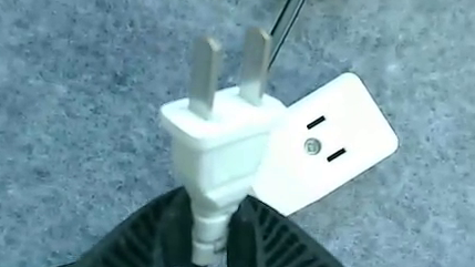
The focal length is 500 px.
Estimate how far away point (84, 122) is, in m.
0.167
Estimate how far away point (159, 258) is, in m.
0.100
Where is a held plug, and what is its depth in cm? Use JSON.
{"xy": [214, 142], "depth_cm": 10.1}
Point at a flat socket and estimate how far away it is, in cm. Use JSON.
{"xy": [327, 144], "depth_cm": 15.3}
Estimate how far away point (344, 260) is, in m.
0.167
